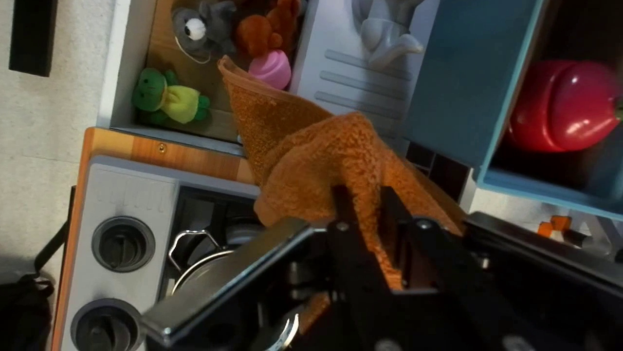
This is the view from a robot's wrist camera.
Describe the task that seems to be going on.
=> The gripper seems to be picking up or moving an orange-brown cloth.
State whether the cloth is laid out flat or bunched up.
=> Bunched up
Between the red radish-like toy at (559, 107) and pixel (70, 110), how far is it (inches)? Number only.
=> 36.9
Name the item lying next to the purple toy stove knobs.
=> The knobs are black, not purple; a metal pot is beside them.
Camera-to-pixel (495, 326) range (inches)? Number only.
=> 2.9
